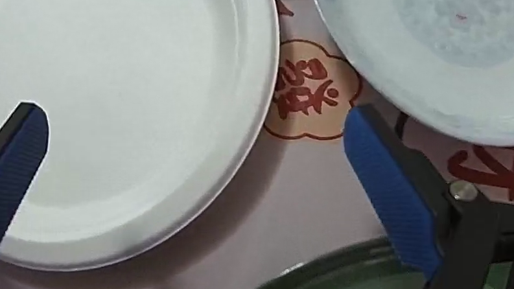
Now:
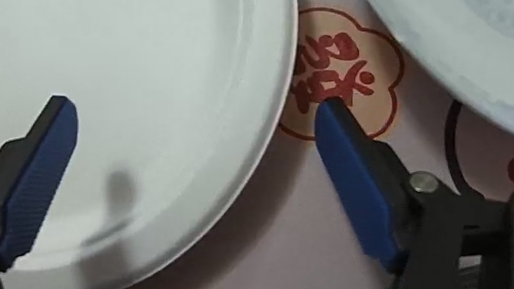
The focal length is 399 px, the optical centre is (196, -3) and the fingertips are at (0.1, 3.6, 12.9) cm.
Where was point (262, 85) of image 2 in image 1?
[251, 100]
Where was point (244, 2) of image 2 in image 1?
[239, 36]
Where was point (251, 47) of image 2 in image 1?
[244, 69]
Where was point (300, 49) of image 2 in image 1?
[281, 71]
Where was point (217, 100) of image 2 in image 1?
[215, 111]
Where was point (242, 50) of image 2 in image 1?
[236, 71]
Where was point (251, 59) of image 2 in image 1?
[243, 79]
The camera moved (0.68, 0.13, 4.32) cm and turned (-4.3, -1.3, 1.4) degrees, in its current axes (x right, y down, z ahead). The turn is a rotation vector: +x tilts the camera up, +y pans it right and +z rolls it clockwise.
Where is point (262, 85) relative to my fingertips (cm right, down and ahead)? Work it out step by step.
Match in image 1: (251, 100)
Lens distortion: too large to triangulate
Depth ~ 12.3 cm
Right of the camera = (x - centre x) * depth / focal length = (262 - 196) * 12.3 / 399 = 2.0 cm
Down from the camera = (y - centre y) * depth / focal length = (85 - (-3)) * 12.3 / 399 = 2.7 cm
From the fingertips = (right, down, depth) - fingertips = (2.0, 2.7, 12.3) - (0.1, 3.6, 12.9) = (1.9, -0.9, -0.6) cm
Between the fingers? maybe
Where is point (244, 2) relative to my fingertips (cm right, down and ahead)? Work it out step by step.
Match in image 1: (239, 36)
Lens distortion: small
Without the rotation = (239, 36) rotated by (4.3, 1.3, -1.4) degrees = (249, 5)
Shift in x = 249 - 244 = 5 px, too small to triangulate
Depth ~ 14.4 cm
Right of the camera = (x - centre x) * depth / focal length = (244 - 196) * 14.4 / 399 = 1.7 cm
Down from the camera = (y - centre y) * depth / focal length = (2 - (-3)) * 14.4 / 399 = 0.2 cm
From the fingertips = (right, down, depth) - fingertips = (1.7, 0.2, 14.4) - (0.1, 3.6, 12.9) = (1.6, -3.4, 1.5) cm
Between the fingers? no
